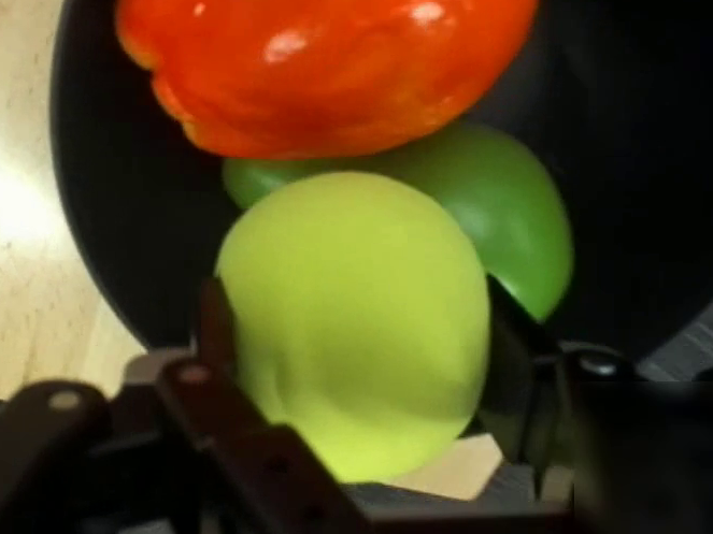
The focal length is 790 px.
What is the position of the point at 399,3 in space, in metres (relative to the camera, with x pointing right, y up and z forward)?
(0.008, 0.050, 0.155)

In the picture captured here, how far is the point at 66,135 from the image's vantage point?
0.165 m

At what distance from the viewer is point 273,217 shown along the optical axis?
0.515ft

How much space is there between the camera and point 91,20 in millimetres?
161

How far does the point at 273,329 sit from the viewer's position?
14.8 cm

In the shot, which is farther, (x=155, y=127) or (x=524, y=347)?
(x=155, y=127)

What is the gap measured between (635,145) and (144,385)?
163 mm

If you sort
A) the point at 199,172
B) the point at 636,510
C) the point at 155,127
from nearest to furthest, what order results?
the point at 636,510
the point at 155,127
the point at 199,172

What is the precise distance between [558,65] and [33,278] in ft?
0.569

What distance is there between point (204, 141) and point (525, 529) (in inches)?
4.57

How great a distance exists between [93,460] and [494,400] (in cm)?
7.6

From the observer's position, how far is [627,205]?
0.234m

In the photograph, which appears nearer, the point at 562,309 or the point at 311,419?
the point at 311,419

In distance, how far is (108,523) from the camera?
0.109 meters

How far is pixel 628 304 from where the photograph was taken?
0.740 ft

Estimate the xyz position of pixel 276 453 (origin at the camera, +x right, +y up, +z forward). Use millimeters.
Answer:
(-9, -22, 92)

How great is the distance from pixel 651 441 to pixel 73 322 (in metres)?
0.207

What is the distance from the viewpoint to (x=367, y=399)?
146mm

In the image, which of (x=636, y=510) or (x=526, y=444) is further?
(x=526, y=444)

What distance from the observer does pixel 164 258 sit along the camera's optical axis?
218mm

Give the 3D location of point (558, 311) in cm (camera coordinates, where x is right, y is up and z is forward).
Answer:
(5.6, -1.3, 23.4)

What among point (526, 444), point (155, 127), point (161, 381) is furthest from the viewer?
point (155, 127)

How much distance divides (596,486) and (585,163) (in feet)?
0.534
